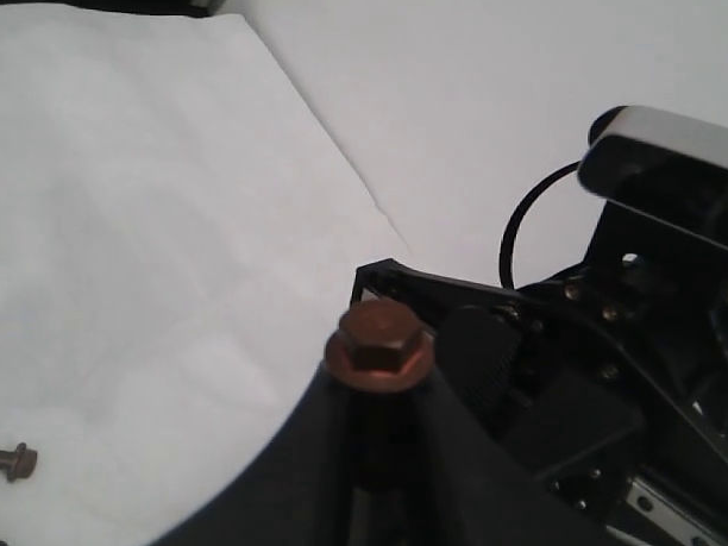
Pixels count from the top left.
the depth at the surface at <460, 121>? Give it in meters. No need to be exact. Reply in plain English.

Somewhere near 0.70 metres.

Along the optical axis, what's the offset from the surface at <466, 496> to the surface at <199, 362>? Give it in meters. No need to be exact. Reply in plain English.

Around 0.36 metres, I think.

Estimate, in the real 3D scene, the distance from the rusty bolt at <380, 341> to the surface at <430, 251>. Give it in meters. No need to be exact. Reply in plain English.

Looks like 0.69 metres.

Report the depth value at the surface at <430, 251>. Give it in meters. No need to be exact. Reply in plain English.

Its depth is about 0.78 metres.

How far does the camera sit from the rusty bolt at <380, 341>? Give it in meters. No need to be exact. Reply in plain English.

I'd say 0.10 metres.

